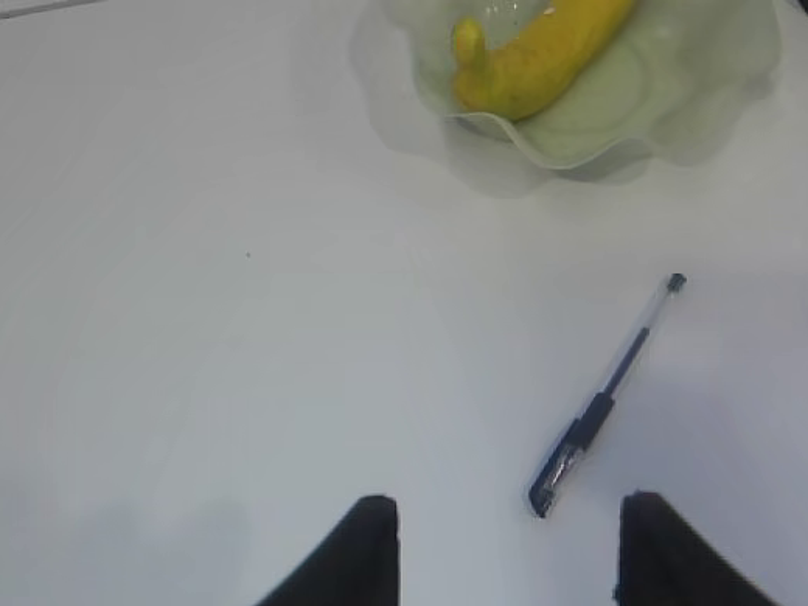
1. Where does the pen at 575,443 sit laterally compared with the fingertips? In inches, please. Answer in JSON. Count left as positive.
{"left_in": -1.4}
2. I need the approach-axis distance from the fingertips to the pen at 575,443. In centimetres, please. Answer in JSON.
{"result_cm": 22.4}
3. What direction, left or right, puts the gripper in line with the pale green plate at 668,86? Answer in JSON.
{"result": "right"}
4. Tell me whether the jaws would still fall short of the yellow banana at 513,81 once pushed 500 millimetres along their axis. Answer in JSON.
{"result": false}
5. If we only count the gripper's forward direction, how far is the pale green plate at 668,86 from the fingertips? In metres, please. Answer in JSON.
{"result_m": 0.392}
